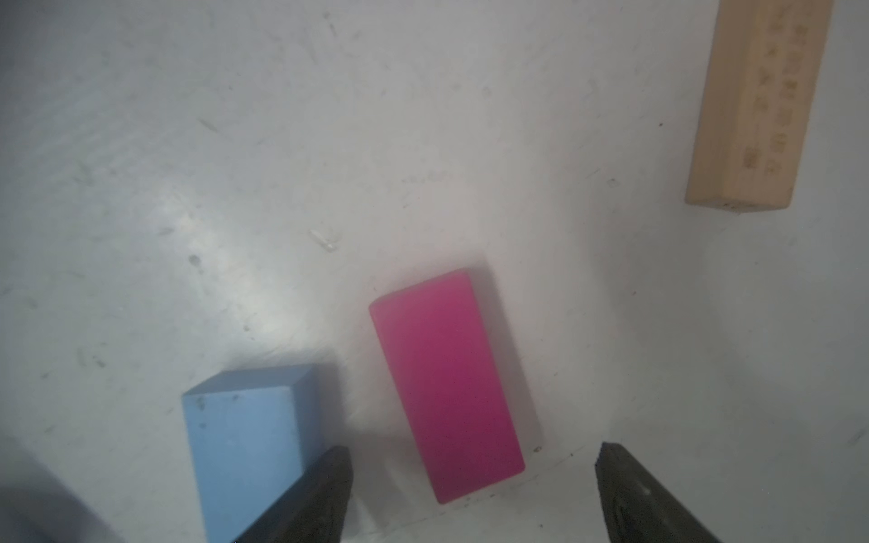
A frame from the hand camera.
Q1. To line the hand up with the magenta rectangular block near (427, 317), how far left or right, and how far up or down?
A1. 0.3 in to the left, then 1.6 in up

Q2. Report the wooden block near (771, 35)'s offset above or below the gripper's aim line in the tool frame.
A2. 4.2 in up

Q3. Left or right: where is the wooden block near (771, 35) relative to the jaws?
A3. Right

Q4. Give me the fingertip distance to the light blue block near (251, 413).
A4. About 2.3 in

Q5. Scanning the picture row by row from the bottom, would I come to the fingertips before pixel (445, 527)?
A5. No

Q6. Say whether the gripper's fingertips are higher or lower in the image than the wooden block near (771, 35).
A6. Lower

